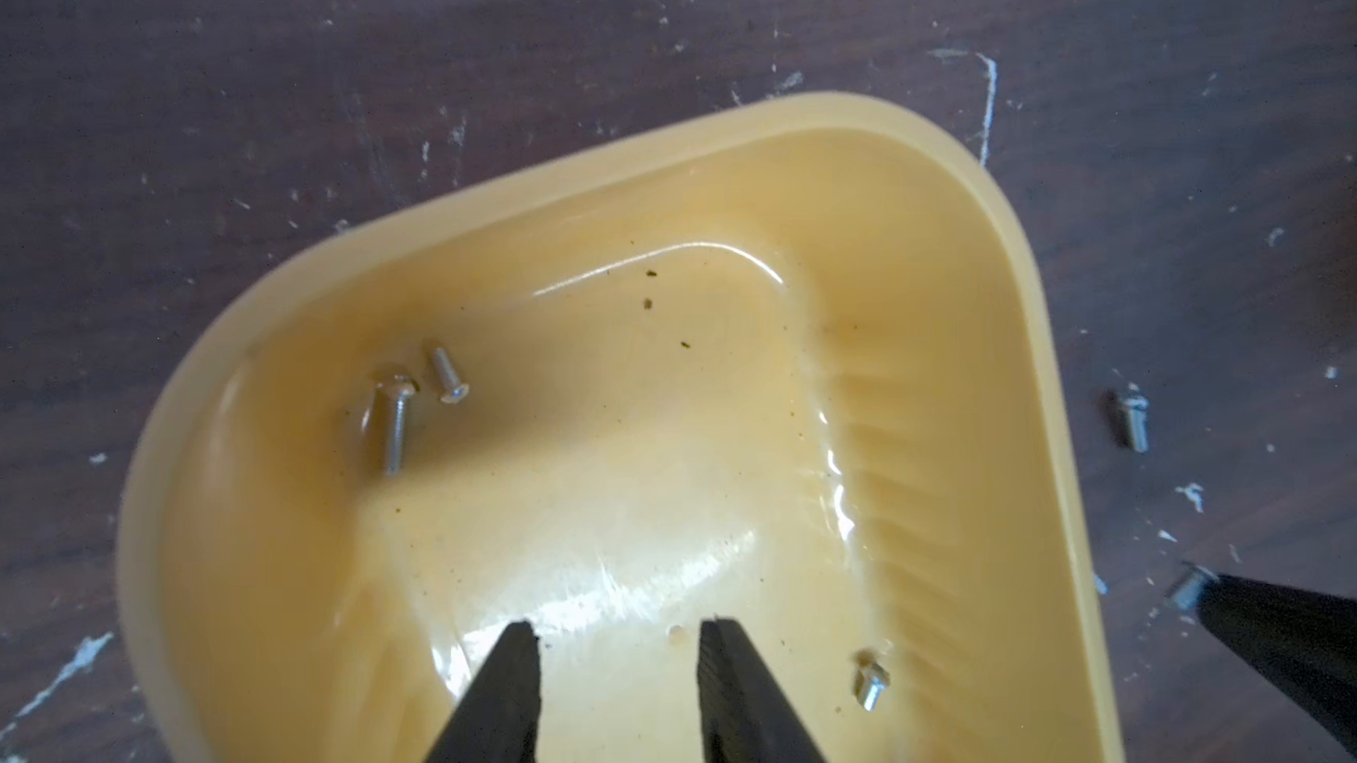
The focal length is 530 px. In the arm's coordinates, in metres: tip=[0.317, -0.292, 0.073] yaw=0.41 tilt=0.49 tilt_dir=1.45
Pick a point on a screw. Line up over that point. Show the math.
Screw: pixel (453, 390)
Going straight down, the gripper lands at: (561, 527)
Gap right in the image: about -0.029 m
Gap up in the image: about 0.039 m
Image right, in the arm's axes = (cos(yaw), sin(yaw)) = (cos(0.41), sin(0.41)) = (0.917, 0.399)
Image up, in the arm's axes = (-sin(yaw), cos(yaw)) = (-0.399, 0.917)
Move = gap right * image right + gap up * image up = -0.029 * (0.917, 0.399) + 0.039 * (-0.399, 0.917) = (-0.042, 0.024) m
New position = tip + move = (0.317, -0.292) + (-0.042, 0.024) = (0.275, -0.268) m
Length of the move = sqrt((-0.042)^2 + 0.024^2) = 0.048 m
Lined up already (within 0.02 m)? 0.048 >= 0.02, so no
